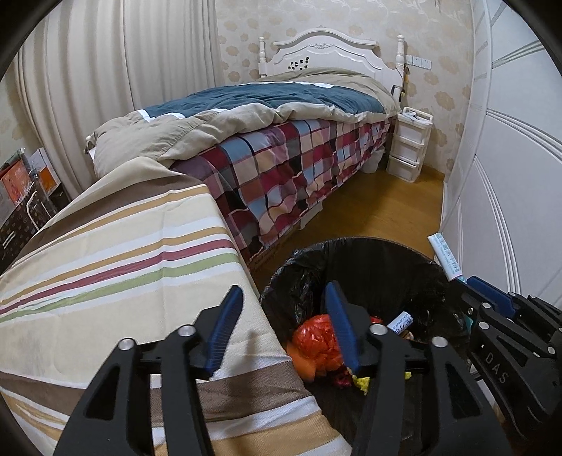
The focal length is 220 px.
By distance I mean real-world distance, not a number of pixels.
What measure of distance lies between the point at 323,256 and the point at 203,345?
9.19 inches

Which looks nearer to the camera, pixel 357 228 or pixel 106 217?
pixel 106 217

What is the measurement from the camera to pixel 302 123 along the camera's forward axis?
61.9 centimetres

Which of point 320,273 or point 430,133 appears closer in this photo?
point 320,273

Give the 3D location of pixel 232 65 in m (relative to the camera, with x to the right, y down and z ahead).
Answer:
(-0.588, -2.000, 1.905)

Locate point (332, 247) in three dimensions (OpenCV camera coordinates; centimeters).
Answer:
(6.8, 1.6, 29.0)

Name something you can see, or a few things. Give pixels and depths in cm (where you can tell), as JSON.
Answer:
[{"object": "striped cloth", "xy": [105, 266], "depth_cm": 17.4}, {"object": "white carved headboard", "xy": [325, 52]}, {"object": "bed", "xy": [281, 105], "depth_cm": 53.5}, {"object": "floor", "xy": [386, 214], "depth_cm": 122.6}]

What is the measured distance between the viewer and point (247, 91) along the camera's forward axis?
110.1 cm

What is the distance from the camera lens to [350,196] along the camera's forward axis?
53.53 inches

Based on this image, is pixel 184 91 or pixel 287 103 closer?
pixel 287 103

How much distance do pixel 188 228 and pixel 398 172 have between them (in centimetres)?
175.6

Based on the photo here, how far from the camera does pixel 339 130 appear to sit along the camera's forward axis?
2.665 feet

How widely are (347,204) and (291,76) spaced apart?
137.2 centimetres

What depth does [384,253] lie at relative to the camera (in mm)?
291

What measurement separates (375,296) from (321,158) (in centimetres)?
59.7

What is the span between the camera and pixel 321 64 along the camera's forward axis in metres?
1.57

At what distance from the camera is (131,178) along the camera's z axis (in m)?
0.26

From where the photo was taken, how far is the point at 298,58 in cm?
165.8
